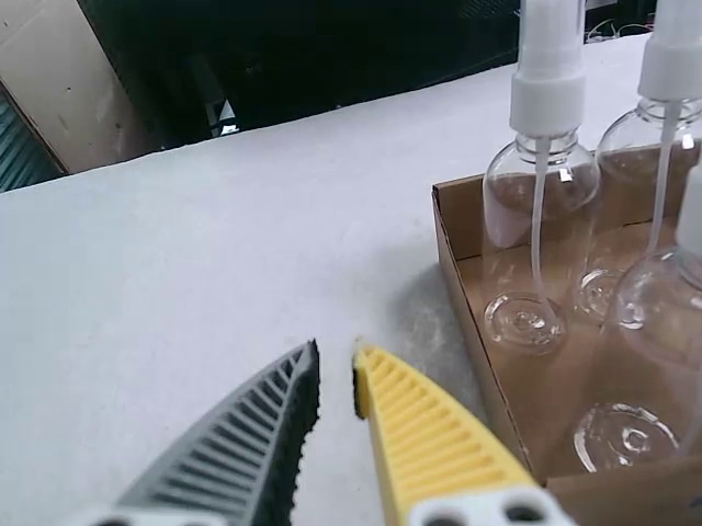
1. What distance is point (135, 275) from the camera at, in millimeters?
410 mm, roughly.
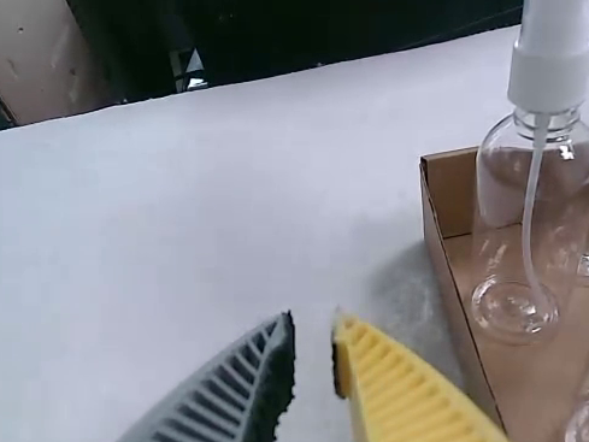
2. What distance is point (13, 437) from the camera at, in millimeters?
305 mm, roughly.
